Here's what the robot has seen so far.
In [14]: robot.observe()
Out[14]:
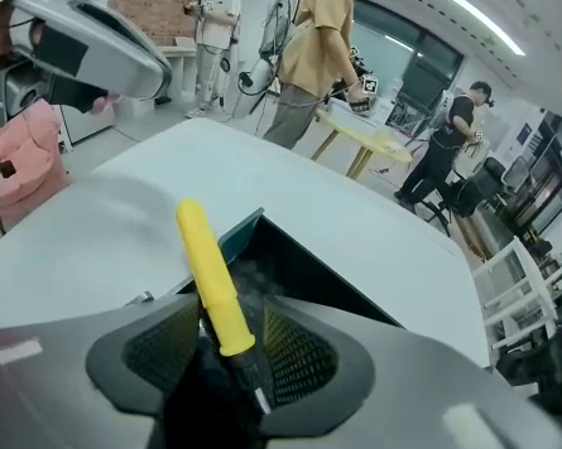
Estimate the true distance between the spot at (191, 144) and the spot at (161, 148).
0.047 meters
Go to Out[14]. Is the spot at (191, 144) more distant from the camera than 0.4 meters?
No
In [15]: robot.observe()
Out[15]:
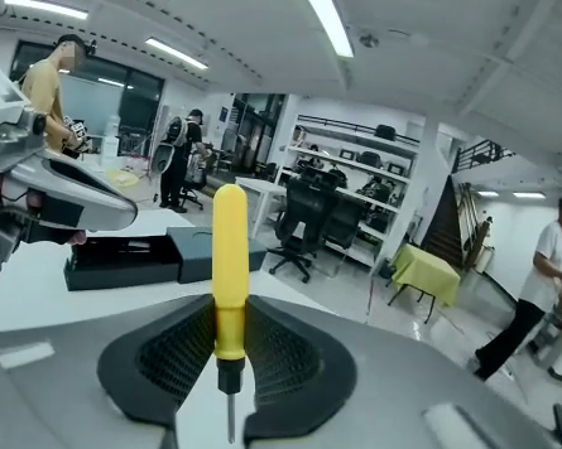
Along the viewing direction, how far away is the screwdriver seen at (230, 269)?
0.100 meters
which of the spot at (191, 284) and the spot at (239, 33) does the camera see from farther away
The spot at (239, 33)
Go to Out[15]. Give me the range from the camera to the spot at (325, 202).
1.735 meters
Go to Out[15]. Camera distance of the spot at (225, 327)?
0.097 meters
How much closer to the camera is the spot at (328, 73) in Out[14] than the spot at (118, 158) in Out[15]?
2.193 meters
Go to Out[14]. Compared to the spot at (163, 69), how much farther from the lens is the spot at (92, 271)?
0.030 meters
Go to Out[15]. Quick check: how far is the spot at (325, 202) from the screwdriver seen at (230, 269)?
1.703 meters
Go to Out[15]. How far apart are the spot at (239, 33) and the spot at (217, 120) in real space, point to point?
3.220 meters
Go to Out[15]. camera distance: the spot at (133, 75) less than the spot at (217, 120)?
Yes
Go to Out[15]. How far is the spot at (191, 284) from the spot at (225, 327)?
0.344 meters
